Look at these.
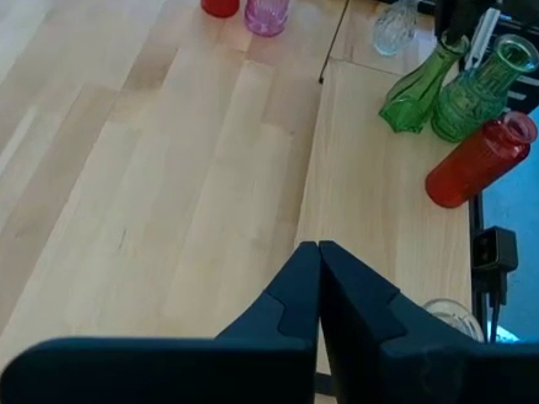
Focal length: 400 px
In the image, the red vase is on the right.
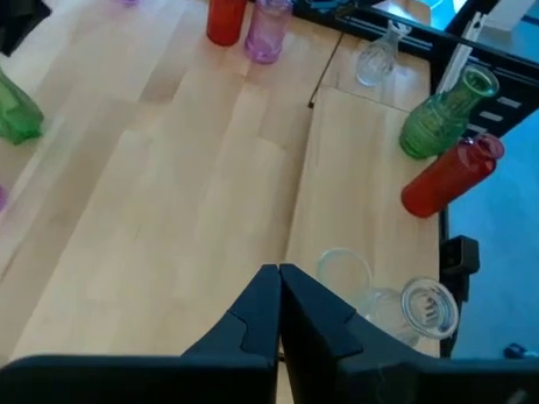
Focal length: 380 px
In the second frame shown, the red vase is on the right.
